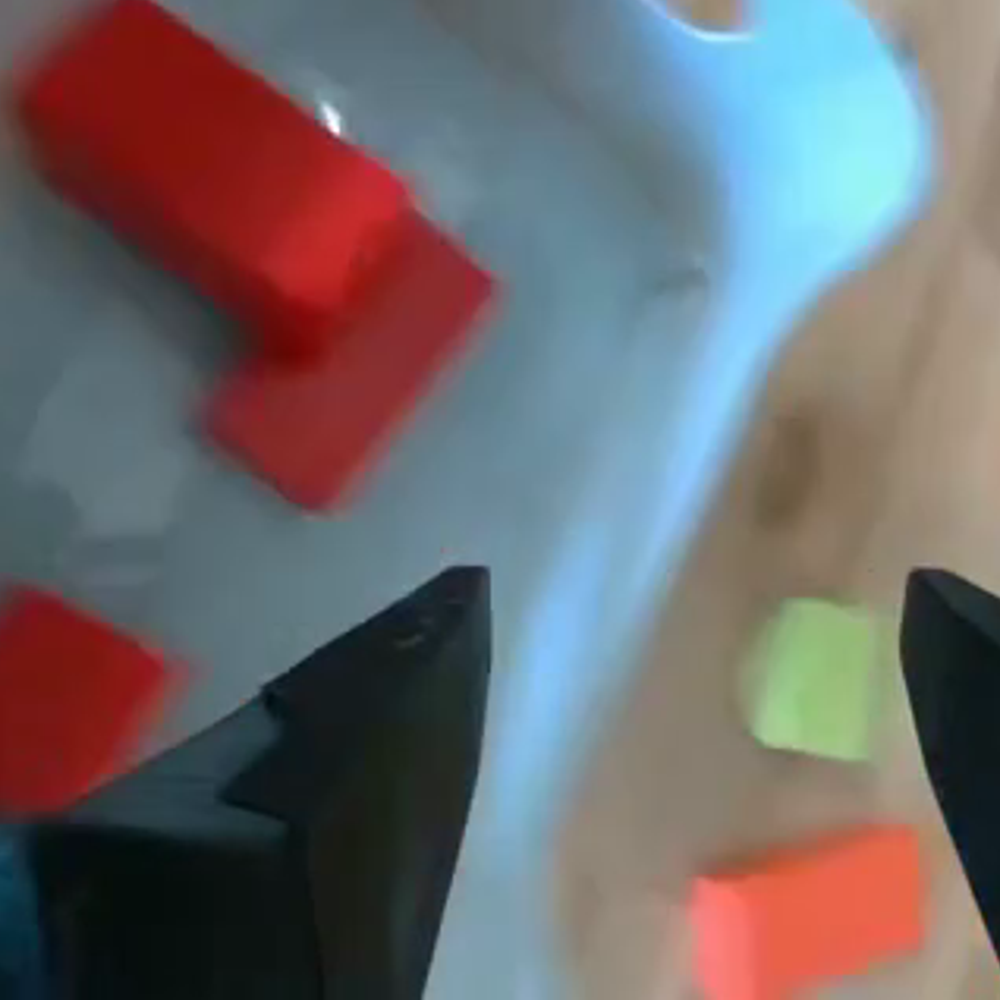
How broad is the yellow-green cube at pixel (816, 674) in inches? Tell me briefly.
About 1.4 inches.
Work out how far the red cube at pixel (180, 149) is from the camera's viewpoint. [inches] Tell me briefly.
6.6 inches.
